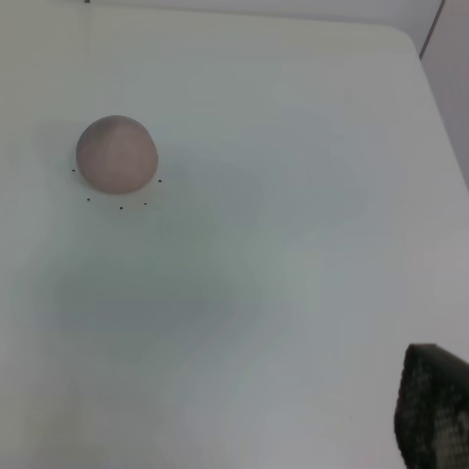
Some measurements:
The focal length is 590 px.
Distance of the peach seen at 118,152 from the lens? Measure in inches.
17.2
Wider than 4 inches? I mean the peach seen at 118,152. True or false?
false
